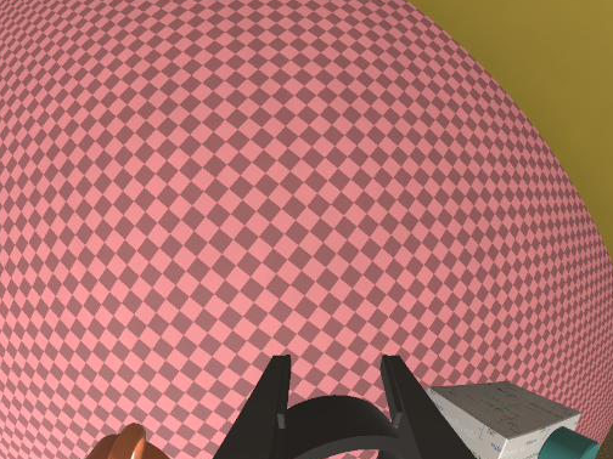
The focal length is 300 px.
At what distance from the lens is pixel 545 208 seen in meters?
0.21

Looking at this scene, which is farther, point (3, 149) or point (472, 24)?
point (472, 24)

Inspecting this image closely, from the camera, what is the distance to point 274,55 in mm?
174

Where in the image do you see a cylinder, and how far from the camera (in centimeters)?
(567,454), 8.1 centimeters

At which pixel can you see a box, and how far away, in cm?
(505, 430), 10.4 cm

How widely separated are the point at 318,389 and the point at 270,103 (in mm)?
173

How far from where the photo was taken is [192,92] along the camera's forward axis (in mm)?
163

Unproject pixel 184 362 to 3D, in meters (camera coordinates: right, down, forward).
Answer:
(-0.070, 0.074, 0.149)

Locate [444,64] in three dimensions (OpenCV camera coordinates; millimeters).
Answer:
(109, -134, 199)

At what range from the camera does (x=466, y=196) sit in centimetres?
19.0

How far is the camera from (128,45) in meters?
0.16

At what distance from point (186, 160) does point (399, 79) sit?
0.499ft

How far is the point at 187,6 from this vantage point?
6.57 inches

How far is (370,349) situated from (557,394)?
24.2 centimetres

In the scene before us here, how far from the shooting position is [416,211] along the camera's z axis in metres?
0.18

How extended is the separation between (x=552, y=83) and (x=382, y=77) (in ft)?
0.48

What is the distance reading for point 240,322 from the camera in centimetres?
15.7
